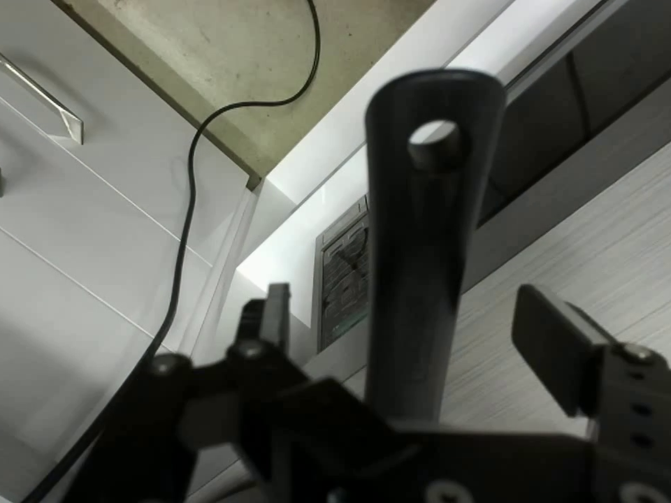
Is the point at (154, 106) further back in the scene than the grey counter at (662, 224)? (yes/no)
Yes.
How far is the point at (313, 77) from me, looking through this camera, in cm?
107.0cm.
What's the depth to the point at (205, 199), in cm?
86.6cm.
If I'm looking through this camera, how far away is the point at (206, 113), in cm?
111.5cm.
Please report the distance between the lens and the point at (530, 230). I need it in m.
0.227m.
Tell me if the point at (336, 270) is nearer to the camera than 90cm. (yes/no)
Yes.
